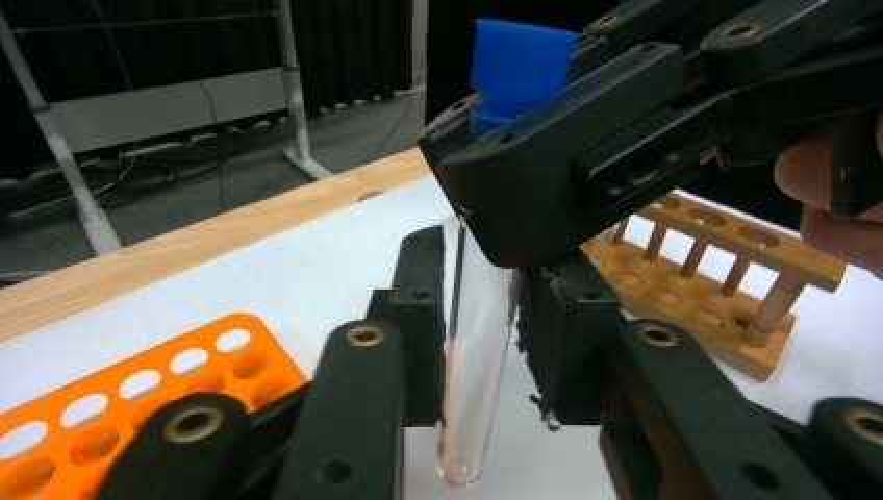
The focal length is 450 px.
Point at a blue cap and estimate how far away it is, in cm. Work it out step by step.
Location: (523, 51)
Edge pixels: (471, 75), (562, 86)
Size in pixels = √((562 − 471)² + (86 − 75)²) = 92 px
Physical size ≈ 1.6 cm
Depth = focal length × physical size ÷ size in pixels = 450 × 1.6 ÷ 92 = 7.8 cm
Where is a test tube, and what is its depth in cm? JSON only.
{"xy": [486, 284], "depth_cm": 8.5}
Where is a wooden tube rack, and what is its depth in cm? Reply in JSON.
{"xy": [740, 326], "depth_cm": 31.6}
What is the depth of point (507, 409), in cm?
26.7
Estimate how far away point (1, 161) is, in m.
1.605
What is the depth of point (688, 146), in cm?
7.4
